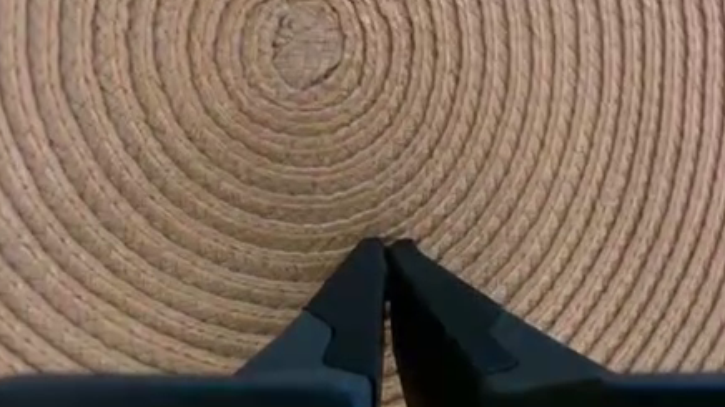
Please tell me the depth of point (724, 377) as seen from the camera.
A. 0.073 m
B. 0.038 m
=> B
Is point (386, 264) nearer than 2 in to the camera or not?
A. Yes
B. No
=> B
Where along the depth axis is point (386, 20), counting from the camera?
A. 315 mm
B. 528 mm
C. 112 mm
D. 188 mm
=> C
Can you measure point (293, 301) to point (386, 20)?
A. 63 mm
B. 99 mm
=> A
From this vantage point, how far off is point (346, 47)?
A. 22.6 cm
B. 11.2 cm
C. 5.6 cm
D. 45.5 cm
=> B
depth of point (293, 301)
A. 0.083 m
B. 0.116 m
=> B
